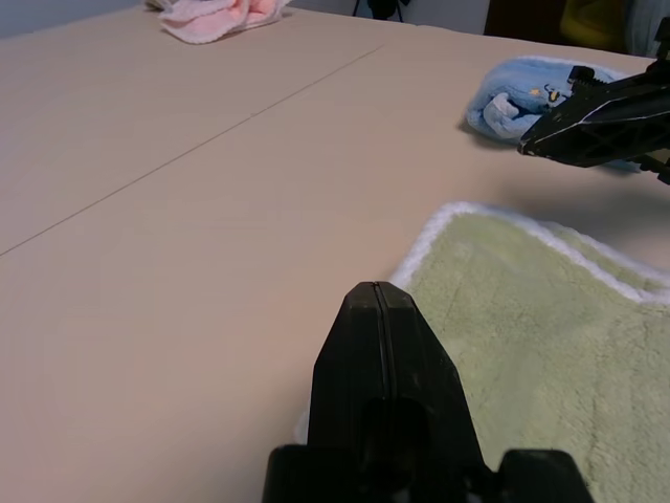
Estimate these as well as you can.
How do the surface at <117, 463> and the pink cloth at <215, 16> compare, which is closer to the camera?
the surface at <117, 463>
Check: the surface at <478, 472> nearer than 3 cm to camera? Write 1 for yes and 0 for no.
0
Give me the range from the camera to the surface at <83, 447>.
17.4 cm
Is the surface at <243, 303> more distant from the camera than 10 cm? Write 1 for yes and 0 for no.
1
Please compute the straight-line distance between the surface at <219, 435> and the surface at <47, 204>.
23.4 cm
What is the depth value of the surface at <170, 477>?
16.4 cm
